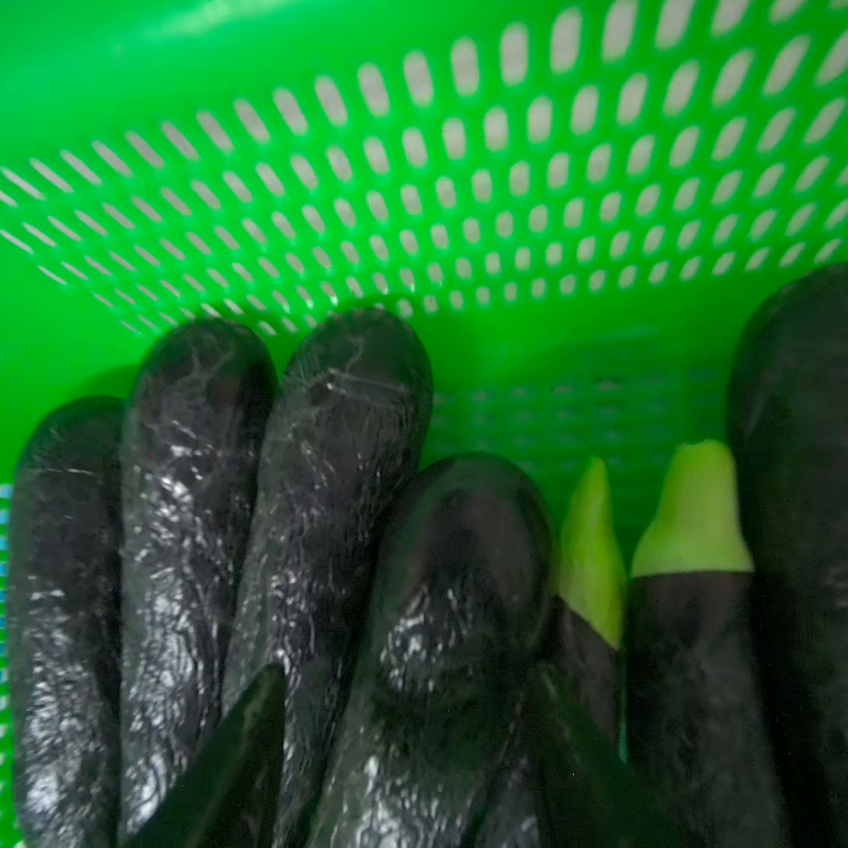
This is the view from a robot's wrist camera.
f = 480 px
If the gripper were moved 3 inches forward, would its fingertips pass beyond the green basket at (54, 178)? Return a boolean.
True
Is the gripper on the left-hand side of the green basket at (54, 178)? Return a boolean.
False
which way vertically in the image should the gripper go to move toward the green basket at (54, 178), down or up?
up
